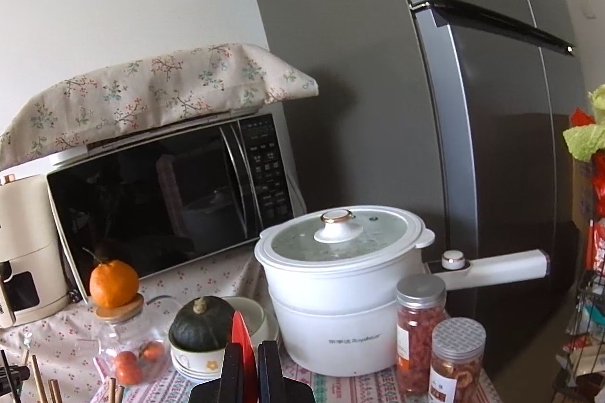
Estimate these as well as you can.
**Question:** What's the distance from my viewpoint to the microwave?
**Answer:** Approx. 64.7 centimetres.

**Question:** What's the distance from my viewpoint to the grey fridge?
**Answer:** Approx. 45.1 centimetres.

**Question:** Estimate the microwave's real width, not how big it looks in the image.
**Answer:** Approx. 25.3 centimetres.

